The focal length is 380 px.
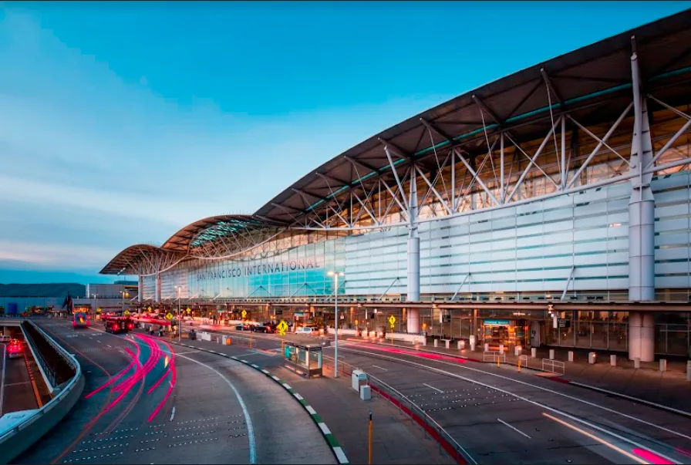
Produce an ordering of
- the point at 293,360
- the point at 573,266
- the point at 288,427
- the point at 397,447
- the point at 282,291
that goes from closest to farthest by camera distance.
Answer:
the point at 397,447 < the point at 288,427 < the point at 293,360 < the point at 573,266 < the point at 282,291

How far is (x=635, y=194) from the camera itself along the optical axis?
26172 mm

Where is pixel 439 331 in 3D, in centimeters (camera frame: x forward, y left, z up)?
(4456, -1092, -1160)

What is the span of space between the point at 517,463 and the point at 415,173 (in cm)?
3357

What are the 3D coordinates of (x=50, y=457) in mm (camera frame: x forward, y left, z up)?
(12500, 9645, -7363)

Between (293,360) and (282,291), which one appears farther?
(282,291)

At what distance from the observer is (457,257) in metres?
40.7

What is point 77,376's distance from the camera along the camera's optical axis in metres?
21.0

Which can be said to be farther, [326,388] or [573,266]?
[573,266]

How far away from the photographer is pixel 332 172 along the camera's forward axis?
1746 inches

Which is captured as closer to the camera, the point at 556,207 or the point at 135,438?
the point at 135,438

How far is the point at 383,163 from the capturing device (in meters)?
42.6

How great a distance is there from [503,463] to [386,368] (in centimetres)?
1540

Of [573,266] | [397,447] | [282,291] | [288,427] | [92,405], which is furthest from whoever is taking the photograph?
[282,291]

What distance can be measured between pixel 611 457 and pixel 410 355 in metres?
21.1

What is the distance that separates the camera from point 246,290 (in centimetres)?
7619

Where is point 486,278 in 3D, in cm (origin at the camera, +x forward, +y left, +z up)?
(3819, -1406, -462)

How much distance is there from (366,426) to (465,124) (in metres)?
27.1

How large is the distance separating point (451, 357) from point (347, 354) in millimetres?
8772

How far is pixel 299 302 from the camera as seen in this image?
56031 millimetres

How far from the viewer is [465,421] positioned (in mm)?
15328

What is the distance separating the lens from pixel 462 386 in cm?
2105

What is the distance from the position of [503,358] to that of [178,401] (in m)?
23.4
